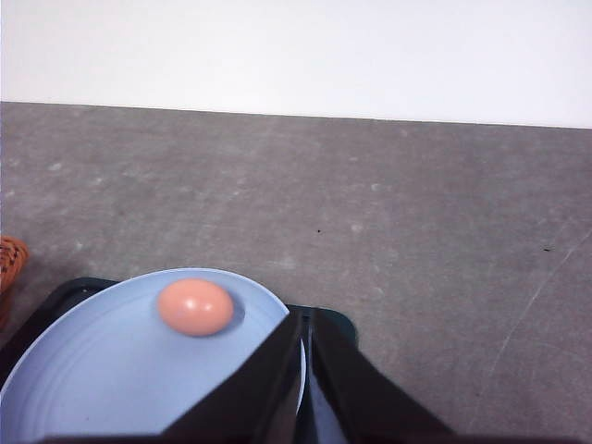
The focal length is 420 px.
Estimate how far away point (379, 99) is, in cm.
65.6
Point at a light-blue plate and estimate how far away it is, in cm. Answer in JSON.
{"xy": [103, 371], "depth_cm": 30.7}
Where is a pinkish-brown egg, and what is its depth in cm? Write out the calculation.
Location: (195, 308)
Edge pixels: (156, 307), (234, 307)
Apparent size = 234 - 156 = 78 px
Actual size ~ 5.8 cm
Depth = focal length * actual size / apparent size = 420 * 5.8 / 78 = 31.2 cm
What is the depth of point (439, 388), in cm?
30.4
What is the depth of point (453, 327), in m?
0.346
